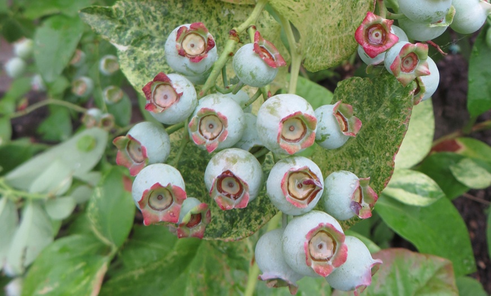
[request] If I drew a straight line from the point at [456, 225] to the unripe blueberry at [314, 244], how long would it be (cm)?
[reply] 8.4 cm or so.
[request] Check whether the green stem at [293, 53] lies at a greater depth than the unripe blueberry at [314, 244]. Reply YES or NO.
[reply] YES
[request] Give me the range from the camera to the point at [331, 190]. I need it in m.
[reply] 0.096 m, roughly.
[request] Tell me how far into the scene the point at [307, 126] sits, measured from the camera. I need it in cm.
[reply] Maybe 9.3 cm.
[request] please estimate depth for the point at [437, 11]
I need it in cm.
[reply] Roughly 9.4 cm.
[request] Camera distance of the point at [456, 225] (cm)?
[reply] It's roughly 16.1 cm from the lens.
